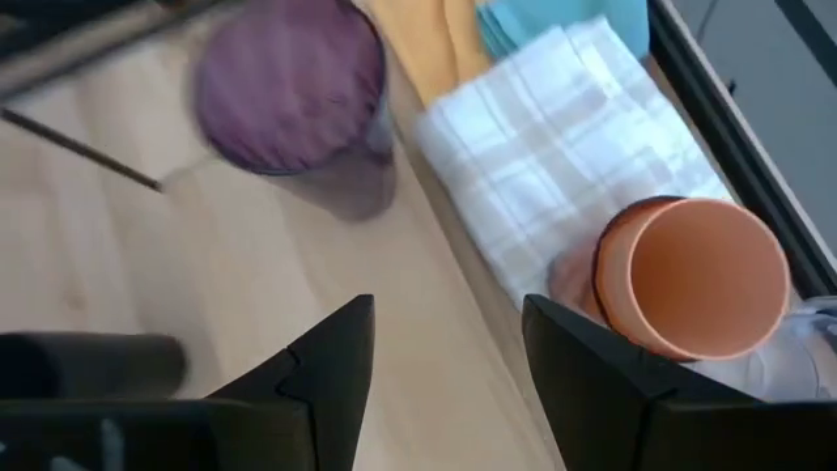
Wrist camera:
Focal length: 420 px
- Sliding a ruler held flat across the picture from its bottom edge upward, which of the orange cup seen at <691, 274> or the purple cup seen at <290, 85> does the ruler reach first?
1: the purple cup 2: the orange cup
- 2
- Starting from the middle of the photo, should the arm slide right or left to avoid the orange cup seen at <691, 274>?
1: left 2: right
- 1
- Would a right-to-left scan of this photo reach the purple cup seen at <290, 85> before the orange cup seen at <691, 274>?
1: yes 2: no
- 2
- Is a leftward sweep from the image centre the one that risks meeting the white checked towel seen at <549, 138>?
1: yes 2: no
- 2
